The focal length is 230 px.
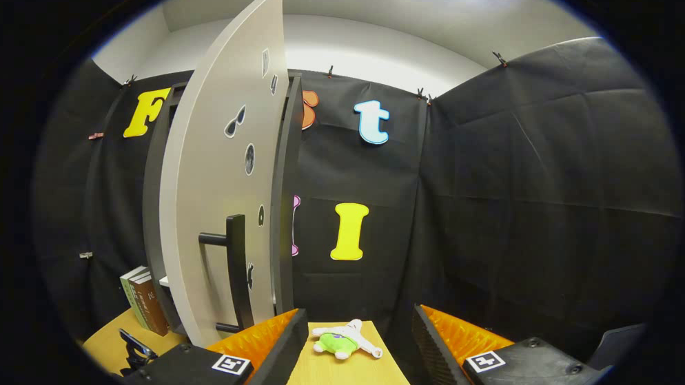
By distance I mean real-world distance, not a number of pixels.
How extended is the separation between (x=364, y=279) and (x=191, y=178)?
984 mm

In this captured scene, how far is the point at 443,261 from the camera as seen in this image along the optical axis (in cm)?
78.9

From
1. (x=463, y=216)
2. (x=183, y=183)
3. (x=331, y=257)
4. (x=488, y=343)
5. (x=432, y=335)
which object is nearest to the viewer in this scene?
(x=488, y=343)

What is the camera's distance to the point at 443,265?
78.1 cm

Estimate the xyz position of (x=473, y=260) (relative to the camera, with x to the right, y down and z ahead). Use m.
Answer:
(0.447, 0.256, 0.627)

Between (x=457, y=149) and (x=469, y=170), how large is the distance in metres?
0.127

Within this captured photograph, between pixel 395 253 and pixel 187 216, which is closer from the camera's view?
pixel 187 216

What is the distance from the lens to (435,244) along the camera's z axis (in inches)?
33.63

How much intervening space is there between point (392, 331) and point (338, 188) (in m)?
0.918

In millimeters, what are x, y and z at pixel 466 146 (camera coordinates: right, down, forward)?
(467, -211, 740)

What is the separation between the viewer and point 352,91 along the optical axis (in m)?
0.955

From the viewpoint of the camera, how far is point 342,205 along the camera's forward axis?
3.080 ft

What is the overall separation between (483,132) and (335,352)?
3.180ft

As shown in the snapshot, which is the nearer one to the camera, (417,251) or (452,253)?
(452,253)

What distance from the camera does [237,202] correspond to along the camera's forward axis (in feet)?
0.722

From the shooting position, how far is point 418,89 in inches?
42.25

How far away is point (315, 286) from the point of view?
903 millimetres

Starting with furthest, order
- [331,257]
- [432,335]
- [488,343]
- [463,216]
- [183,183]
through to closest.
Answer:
[331,257] → [463,216] → [183,183] → [432,335] → [488,343]

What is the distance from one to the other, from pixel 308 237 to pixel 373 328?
20.26 inches

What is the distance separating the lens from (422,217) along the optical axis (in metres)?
0.976

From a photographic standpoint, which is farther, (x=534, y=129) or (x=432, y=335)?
(x=534, y=129)

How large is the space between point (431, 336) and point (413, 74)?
1.365m

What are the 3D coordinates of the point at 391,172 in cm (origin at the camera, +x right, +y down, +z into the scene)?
(22.2, -10.6, 99.9)
